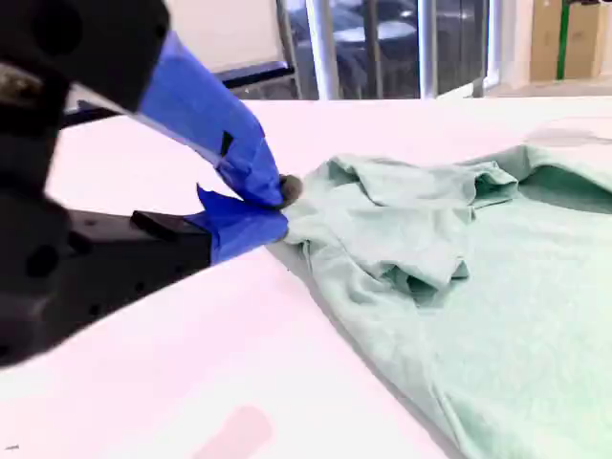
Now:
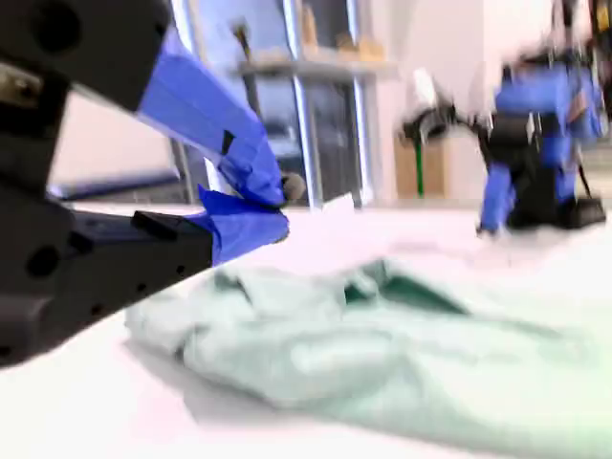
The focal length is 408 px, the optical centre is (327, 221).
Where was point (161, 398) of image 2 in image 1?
[273, 331]
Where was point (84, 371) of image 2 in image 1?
[207, 294]
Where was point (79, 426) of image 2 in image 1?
[203, 349]
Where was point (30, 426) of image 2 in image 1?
[162, 341]
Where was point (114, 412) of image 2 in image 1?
[232, 339]
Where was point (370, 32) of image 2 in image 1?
out of view
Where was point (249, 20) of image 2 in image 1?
out of view
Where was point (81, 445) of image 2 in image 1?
[205, 367]
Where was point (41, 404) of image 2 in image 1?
[172, 322]
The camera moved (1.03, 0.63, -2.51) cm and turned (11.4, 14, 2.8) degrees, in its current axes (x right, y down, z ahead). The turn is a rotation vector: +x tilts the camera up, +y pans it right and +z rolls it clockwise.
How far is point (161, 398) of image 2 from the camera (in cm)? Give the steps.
In image 1: (273, 331)
Lens distortion: too large to triangulate
Depth ≈ 19.1 cm
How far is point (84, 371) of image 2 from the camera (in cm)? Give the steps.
In image 1: (207, 294)
Lens distortion: too large to triangulate
Depth ≈ 21.9 cm
